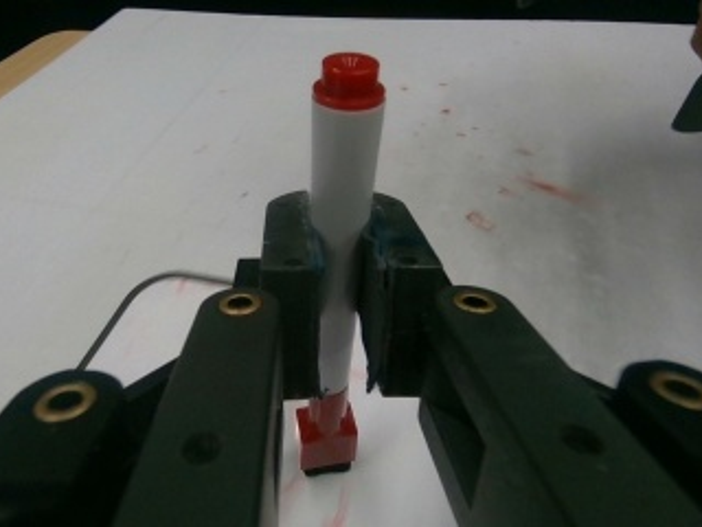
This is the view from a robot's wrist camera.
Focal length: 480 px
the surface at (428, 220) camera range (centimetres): 23.2
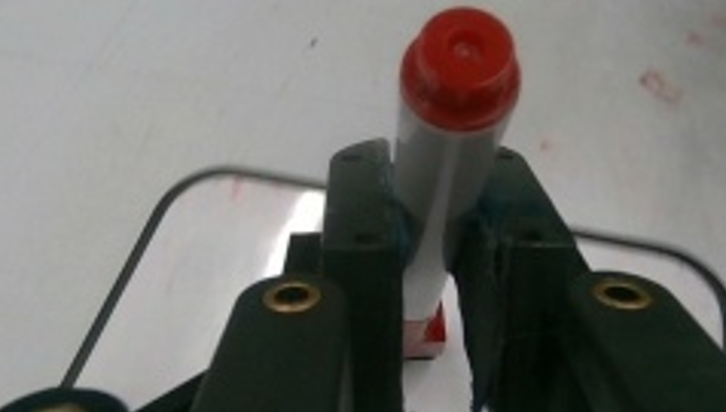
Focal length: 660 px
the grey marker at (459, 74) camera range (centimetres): 7.3
